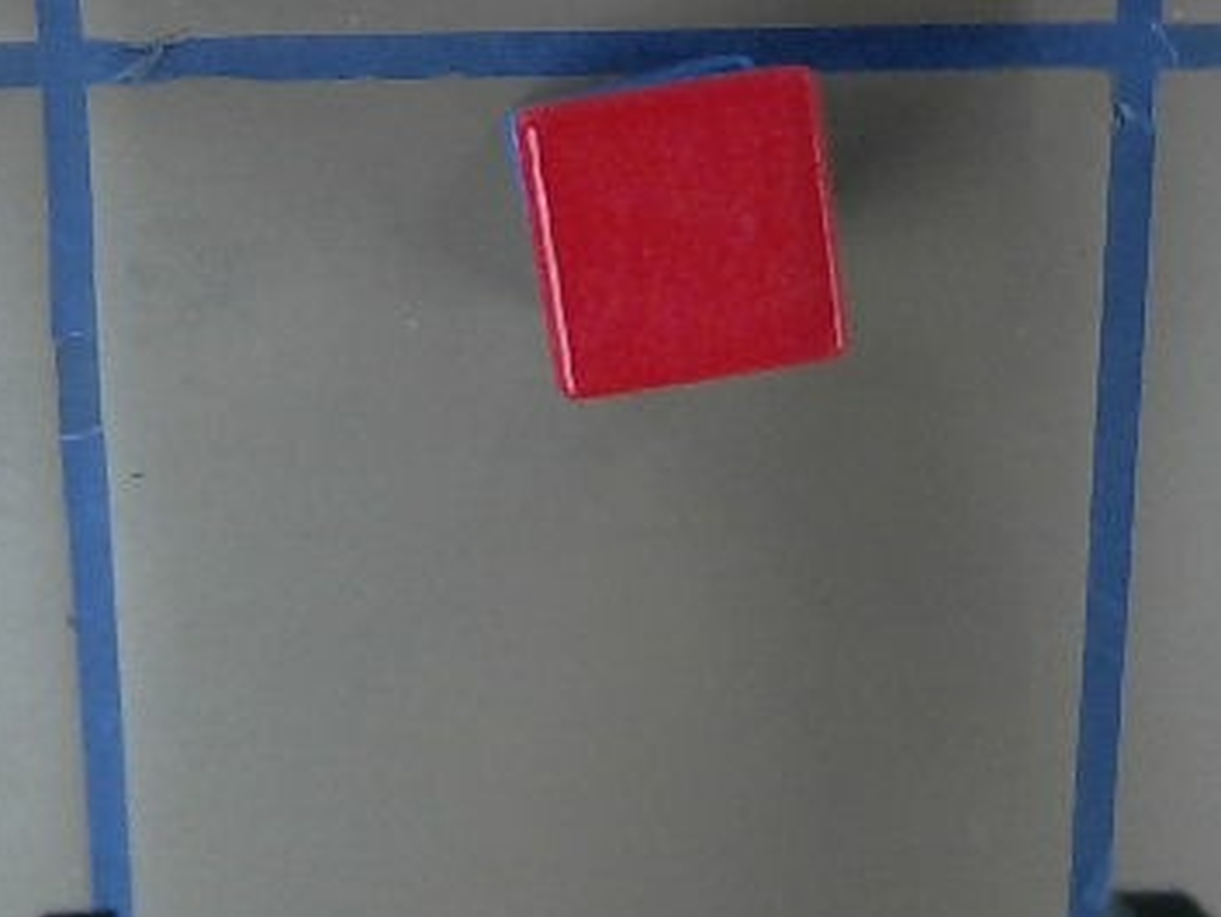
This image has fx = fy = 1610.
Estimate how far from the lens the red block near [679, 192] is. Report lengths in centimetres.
Approx. 30.5 cm.

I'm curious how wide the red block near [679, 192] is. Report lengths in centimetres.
Approx. 5.6 cm.

